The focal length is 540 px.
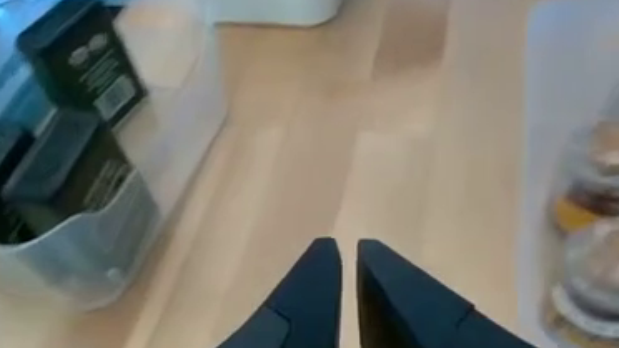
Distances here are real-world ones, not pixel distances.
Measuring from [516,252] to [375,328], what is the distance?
0.220 m

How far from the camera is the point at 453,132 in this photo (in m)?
0.340

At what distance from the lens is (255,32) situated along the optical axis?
0.435 m

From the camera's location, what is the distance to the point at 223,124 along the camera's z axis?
1.224 ft

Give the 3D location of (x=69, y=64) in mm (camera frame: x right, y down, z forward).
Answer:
(-149, -68, 326)

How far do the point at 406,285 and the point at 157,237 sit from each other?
261 mm

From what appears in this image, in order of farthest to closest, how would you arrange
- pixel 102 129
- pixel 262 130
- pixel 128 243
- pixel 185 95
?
pixel 185 95 > pixel 262 130 > pixel 128 243 > pixel 102 129

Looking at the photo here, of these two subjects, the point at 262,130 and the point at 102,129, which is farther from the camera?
the point at 262,130

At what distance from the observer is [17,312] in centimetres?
30.0

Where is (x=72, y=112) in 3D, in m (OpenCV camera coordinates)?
(-0.122, -0.032, 0.269)

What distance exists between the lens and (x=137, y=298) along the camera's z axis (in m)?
0.296

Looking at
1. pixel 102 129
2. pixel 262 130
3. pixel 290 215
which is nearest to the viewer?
pixel 102 129

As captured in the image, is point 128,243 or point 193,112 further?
point 193,112

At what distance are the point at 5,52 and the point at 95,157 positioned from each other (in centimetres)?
16.1

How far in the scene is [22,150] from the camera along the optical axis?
26.3 centimetres

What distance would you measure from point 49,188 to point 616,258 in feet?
0.780

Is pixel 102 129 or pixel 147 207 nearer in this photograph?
pixel 102 129

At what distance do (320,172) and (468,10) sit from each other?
0.184 meters

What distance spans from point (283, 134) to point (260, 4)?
128 mm

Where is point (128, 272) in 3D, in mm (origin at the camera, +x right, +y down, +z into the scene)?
(-101, 55, 295)

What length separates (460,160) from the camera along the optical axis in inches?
12.85

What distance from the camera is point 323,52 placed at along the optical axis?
0.407 metres

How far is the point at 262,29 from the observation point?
43.7 cm
